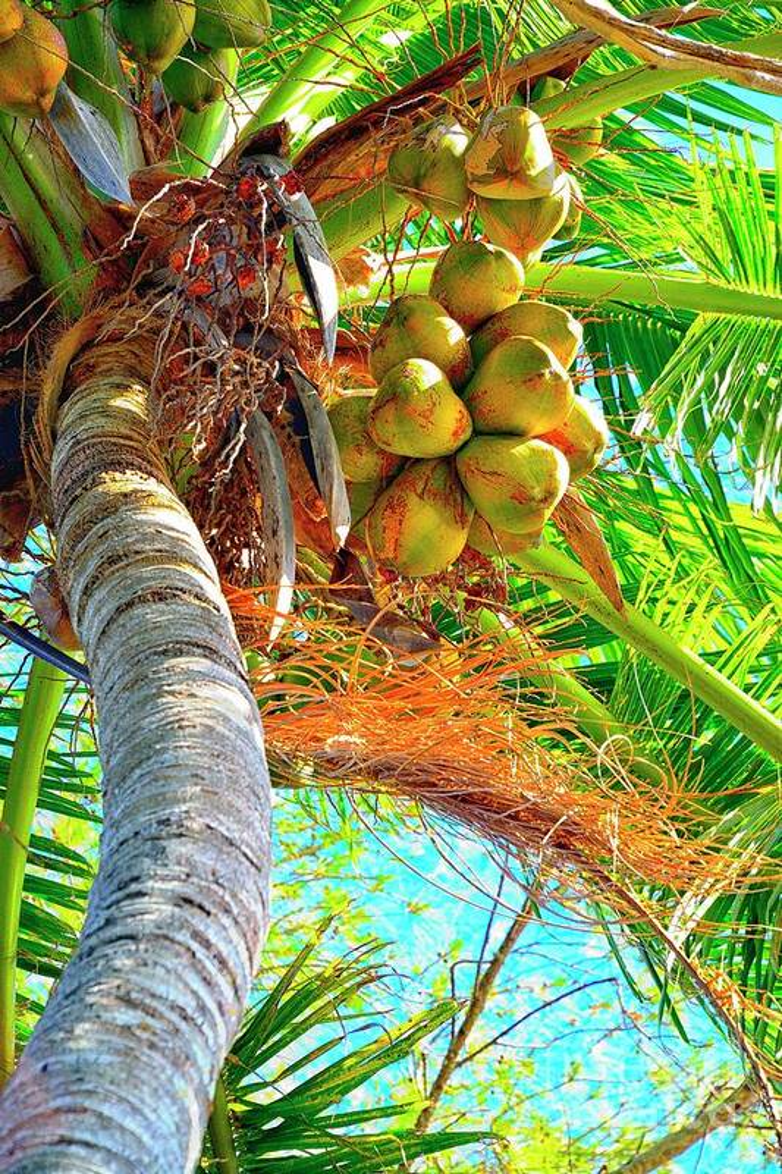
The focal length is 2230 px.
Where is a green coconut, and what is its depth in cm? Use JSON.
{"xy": [420, 520], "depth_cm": 361.0}
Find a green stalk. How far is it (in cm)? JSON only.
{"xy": [578, 703], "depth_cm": 462.6}
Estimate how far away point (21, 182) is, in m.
3.798
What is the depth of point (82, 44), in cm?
395.1
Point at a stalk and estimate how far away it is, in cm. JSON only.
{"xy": [656, 646], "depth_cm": 417.0}
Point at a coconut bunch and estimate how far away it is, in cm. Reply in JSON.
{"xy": [465, 417], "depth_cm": 358.7}
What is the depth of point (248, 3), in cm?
387.4
